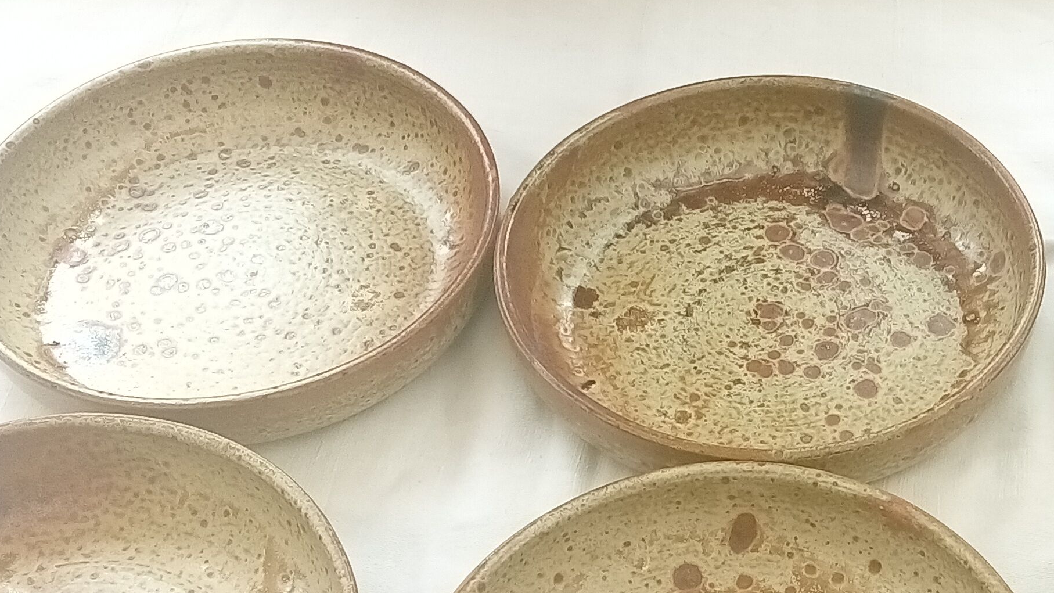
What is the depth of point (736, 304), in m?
0.71
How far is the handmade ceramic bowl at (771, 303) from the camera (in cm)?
73.0
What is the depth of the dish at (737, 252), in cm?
73.0
